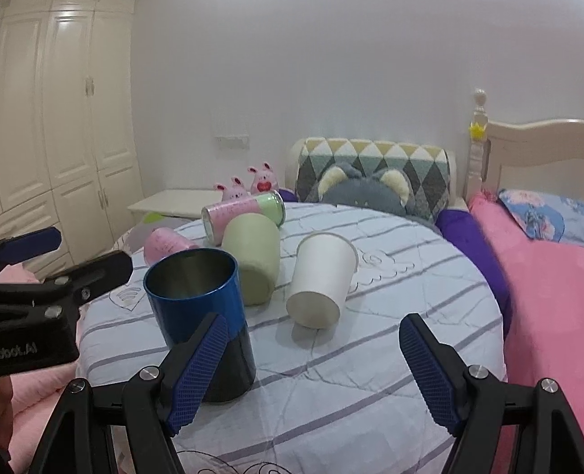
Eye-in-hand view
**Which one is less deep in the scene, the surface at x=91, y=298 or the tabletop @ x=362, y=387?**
Going with the surface at x=91, y=298.

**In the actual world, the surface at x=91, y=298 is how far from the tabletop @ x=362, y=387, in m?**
About 0.197 m apart.

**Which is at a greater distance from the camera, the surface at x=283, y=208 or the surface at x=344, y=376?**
The surface at x=283, y=208 is further away.

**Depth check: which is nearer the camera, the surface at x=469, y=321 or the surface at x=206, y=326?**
The surface at x=206, y=326 is closest.

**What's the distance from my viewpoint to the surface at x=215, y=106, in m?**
Looks like 1.471 m.

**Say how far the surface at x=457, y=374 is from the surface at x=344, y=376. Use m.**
I'd say 0.159 m.

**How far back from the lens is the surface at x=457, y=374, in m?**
I'd say 0.067 m.

